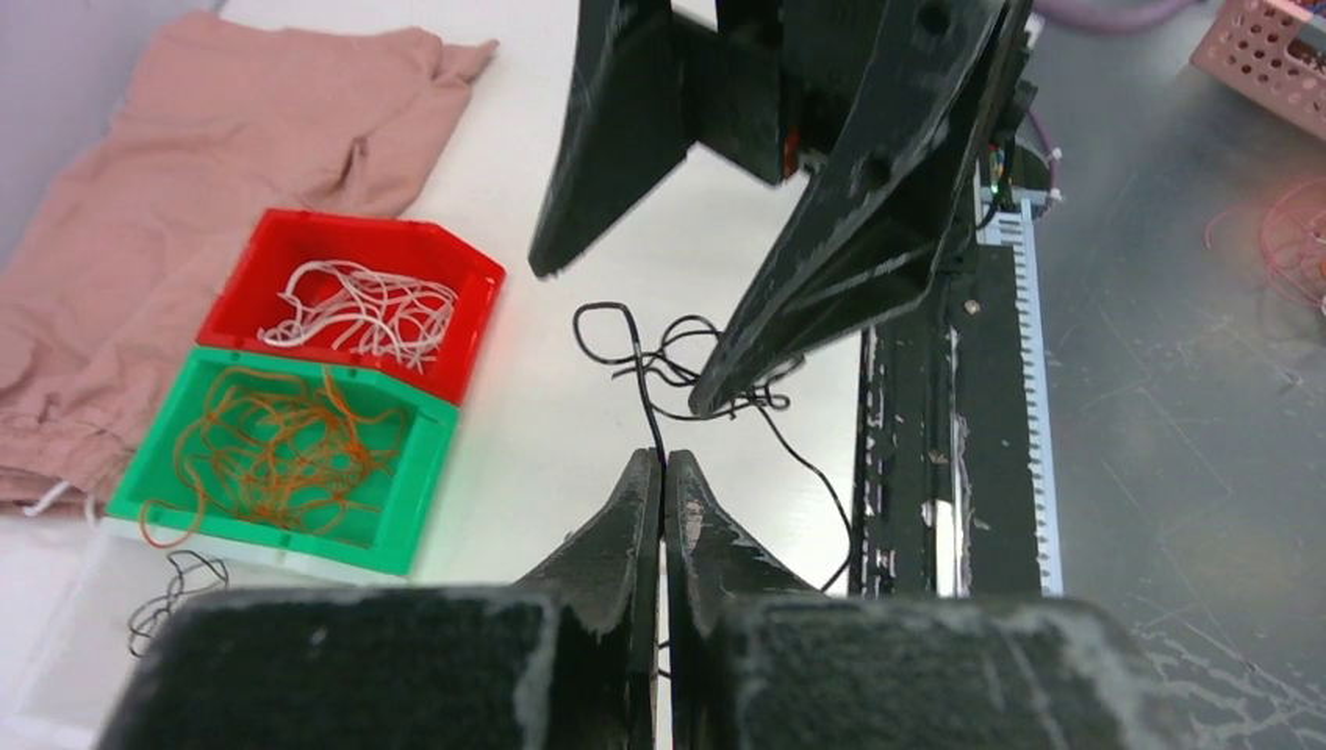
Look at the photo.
Q: Would the pink cloth located at <274, 117> appear on the right or left if this photo were shown mirrored?
[A] left
[B] right
A: B
Q: Should someone behind the camera, looking the same way, grab the red tray located at <412, 249> with their left or right hand to avoid reaching across their body?
[A] left
[B] right
A: A
Q: Suppose the image is cut in two down the middle and only the right piece is saved. Is the part of the pink cloth located at <274, 117> in the saved piece?
[A] yes
[B] no
A: B
